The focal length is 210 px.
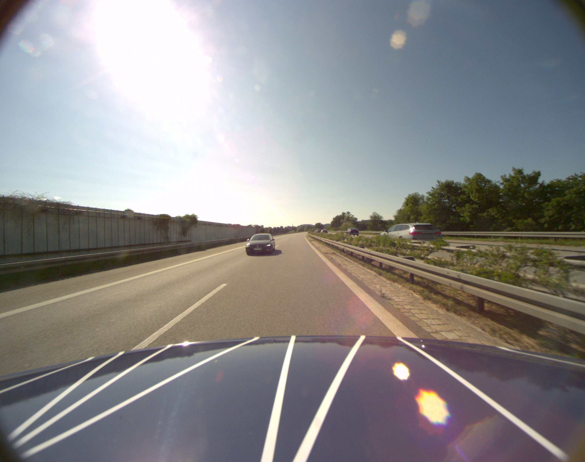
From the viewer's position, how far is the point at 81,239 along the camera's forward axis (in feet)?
34.3

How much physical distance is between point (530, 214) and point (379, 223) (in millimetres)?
37825

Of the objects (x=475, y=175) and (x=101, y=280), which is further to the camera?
(x=475, y=175)

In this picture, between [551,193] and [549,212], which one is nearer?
[549,212]

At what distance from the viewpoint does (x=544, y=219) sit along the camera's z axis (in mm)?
31109

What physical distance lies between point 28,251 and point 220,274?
7.89 meters

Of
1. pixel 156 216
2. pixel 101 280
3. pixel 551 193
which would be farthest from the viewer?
pixel 551 193

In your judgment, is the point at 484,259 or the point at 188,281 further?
the point at 188,281

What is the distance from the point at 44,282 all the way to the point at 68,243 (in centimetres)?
341

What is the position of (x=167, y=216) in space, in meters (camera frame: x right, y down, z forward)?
(-10.70, -1.42, 17.45)

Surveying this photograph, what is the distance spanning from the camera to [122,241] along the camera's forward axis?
42.4ft

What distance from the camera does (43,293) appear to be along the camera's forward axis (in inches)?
242

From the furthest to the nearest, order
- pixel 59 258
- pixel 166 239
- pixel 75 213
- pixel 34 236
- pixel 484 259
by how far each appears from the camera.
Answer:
pixel 166 239 → pixel 75 213 → pixel 59 258 → pixel 34 236 → pixel 484 259

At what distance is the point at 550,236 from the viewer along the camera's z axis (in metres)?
12.7

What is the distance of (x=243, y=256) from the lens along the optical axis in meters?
14.6

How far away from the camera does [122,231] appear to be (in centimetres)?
1294

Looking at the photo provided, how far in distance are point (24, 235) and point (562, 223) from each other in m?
55.0

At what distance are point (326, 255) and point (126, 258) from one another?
37.2 ft

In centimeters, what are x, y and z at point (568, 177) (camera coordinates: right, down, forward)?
(4214, -851, 3153)

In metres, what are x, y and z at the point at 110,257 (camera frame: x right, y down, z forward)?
(-8.84, 1.17, 9.92)

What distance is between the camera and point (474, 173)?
3912 cm

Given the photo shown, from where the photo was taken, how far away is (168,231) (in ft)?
57.6

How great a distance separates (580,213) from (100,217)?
53.6 m
